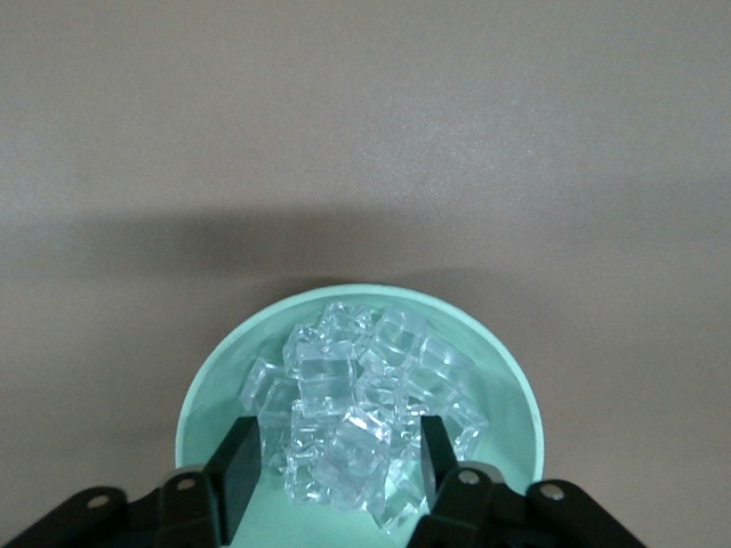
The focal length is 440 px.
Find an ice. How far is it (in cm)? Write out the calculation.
Position in the image: (400, 331)
Edges: (373, 333), (417, 352)
Span in pixels = √((417 − 373)² + (352 − 333)²) = 48 px
True span ≈ 2.0 cm
Distance = focal length × true span / span in pixels = 440 × 2.0 / 48 = 18.3 cm
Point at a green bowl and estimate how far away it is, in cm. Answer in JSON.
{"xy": [272, 524], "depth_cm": 19.0}
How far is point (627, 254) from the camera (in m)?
0.204
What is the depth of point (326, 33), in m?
0.185
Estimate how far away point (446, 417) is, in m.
0.188
